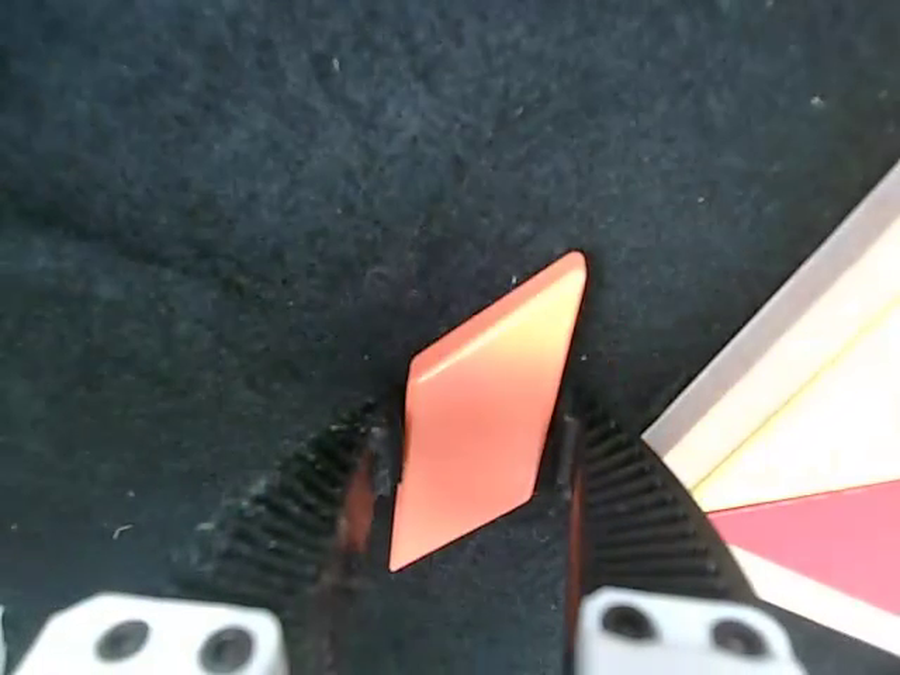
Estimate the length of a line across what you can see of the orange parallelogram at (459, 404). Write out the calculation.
Physical size ≈ 2.7 cm
Edges: (407, 391), (547, 427)
Size in the image = √((547 − 407)² + (427 − 391)²) = 145 px
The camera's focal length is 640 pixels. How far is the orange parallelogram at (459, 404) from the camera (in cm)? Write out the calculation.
Distance = focal length × physical size ÷ size in the image = 640 × 2.7 ÷ 145 = 11.9 cm
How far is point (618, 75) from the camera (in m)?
0.090
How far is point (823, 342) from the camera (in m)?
0.105
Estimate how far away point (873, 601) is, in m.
0.138
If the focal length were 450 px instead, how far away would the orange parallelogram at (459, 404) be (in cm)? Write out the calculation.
Distance = focal length × physical size ÷ size in the image = 450 × 2.7 ÷ 145 = 8.4 cm
